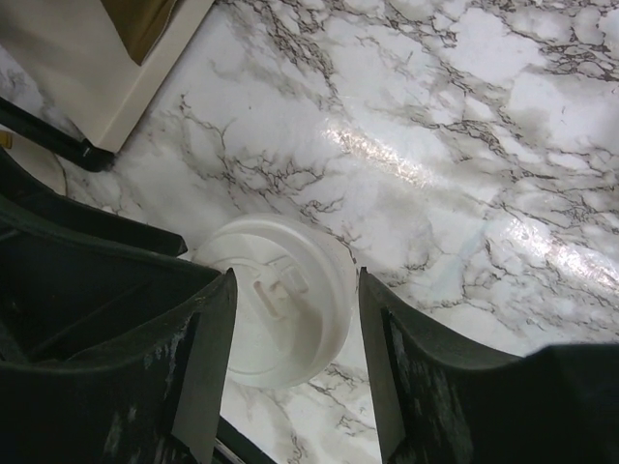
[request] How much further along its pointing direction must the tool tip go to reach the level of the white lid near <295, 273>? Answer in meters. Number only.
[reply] 0.022
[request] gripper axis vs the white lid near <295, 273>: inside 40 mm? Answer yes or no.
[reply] Yes.
